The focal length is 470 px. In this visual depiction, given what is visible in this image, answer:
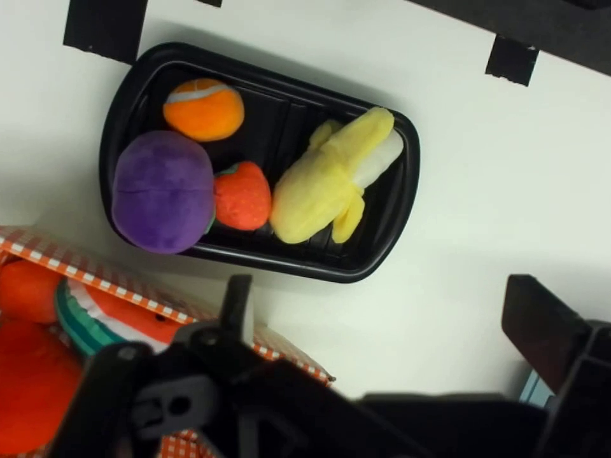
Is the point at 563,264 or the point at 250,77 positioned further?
the point at 563,264

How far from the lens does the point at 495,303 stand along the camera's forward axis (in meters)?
0.510

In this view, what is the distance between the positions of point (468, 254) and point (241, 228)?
0.249 metres

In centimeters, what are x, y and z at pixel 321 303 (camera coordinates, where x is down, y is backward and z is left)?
(7.2, -44.9, -1.5)

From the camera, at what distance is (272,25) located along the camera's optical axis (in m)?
0.367

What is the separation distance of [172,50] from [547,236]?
415 mm

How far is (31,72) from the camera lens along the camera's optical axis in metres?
0.327

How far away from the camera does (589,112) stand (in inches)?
18.81

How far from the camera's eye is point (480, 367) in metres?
0.528

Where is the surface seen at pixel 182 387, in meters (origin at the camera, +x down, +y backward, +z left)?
(0.038, -0.111, 0.030)

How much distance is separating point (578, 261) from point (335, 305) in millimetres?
283

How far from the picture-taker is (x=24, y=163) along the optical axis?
0.342 meters

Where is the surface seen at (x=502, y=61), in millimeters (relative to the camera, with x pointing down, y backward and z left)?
(-153, -434, -179)

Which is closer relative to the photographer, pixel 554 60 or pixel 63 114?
pixel 63 114

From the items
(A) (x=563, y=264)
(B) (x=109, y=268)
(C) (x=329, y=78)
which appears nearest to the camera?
(B) (x=109, y=268)

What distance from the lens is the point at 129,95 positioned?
32.4 cm

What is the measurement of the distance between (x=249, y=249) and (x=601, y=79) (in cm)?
38.5

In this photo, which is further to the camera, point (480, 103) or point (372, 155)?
point (480, 103)

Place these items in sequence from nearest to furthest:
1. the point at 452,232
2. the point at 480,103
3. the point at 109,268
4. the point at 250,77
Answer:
1. the point at 109,268
2. the point at 250,77
3. the point at 480,103
4. the point at 452,232

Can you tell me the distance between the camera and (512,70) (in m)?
0.440

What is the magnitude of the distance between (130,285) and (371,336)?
0.860ft

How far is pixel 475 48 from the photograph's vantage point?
1.388 ft

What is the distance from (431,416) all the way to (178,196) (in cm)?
24.4
